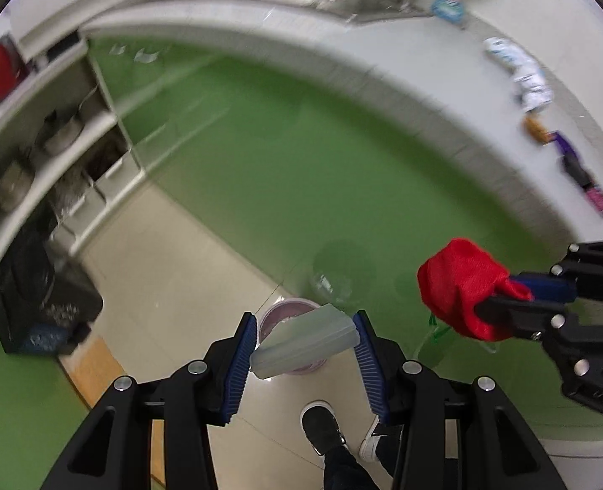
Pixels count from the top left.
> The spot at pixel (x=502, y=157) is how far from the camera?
13.1 cm
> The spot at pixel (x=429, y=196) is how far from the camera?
21.5 cm
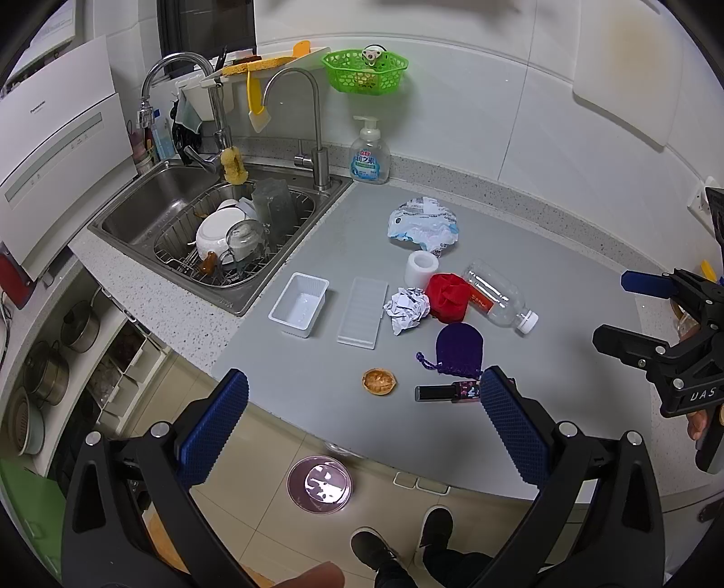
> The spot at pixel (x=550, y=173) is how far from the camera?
42.2 cm
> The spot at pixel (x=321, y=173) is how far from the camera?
54.3 cm
